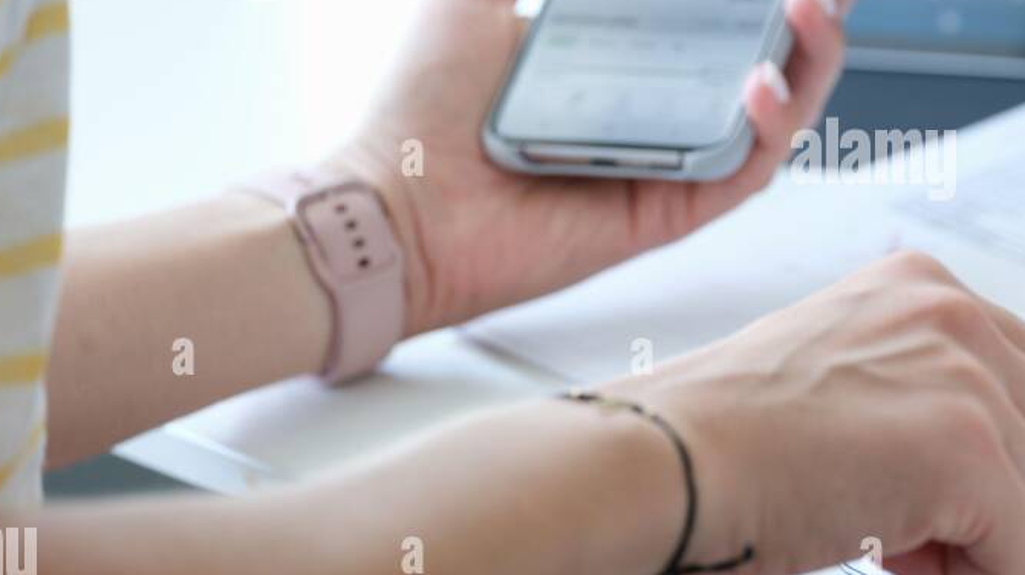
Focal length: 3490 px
(1) Which one is deeper in the image, the smartwatch or the black beaded bracelet?
Solution: The smartwatch.
(2) Which one is deeper in the image, the white paper document seen at [1010, 239] or pixel [756, 474]?
Solution: The white paper document seen at [1010, 239].
(3) Pixel [13, 323] — depth? (Unit: metres)
Solution: 0.730 metres.
